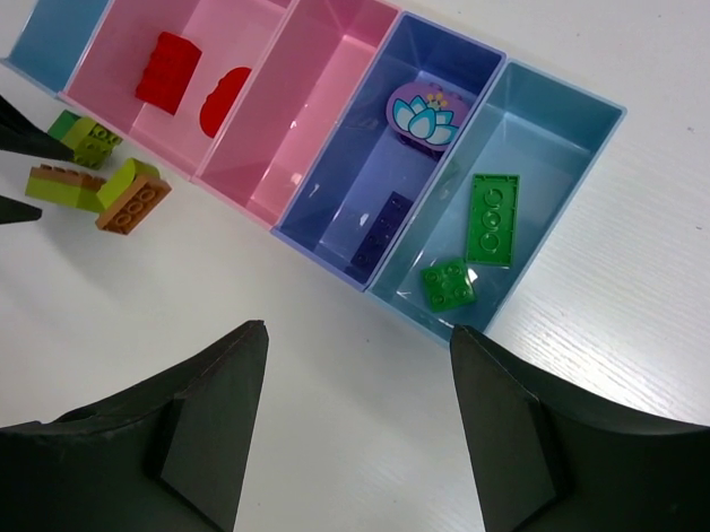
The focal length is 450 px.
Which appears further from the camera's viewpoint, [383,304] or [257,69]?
[257,69]

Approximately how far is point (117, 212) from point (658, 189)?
1.400 ft

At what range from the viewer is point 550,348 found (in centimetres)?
30.5

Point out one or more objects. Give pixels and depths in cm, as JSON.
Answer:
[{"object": "light blue tray", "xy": [44, 35], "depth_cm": 39.2}]

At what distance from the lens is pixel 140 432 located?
6.7cm

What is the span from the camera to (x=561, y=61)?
32.2cm

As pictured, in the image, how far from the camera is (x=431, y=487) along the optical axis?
0.32m

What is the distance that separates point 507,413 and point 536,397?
10 mm

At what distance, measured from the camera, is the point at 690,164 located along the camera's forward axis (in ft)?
0.96

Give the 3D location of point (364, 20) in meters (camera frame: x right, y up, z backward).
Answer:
(0.007, 0.183, -0.331)

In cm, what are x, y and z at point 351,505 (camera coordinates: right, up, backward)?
(-0.3, -18.3, -33.4)

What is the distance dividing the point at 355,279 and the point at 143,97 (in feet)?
0.91

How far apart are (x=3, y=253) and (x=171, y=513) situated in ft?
1.66

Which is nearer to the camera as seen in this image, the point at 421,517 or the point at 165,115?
the point at 421,517

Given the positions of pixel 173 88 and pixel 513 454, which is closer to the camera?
pixel 513 454

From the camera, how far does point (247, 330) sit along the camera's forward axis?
0.14 meters

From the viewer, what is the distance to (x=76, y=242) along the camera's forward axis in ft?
1.42

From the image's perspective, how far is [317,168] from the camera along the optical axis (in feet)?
0.97
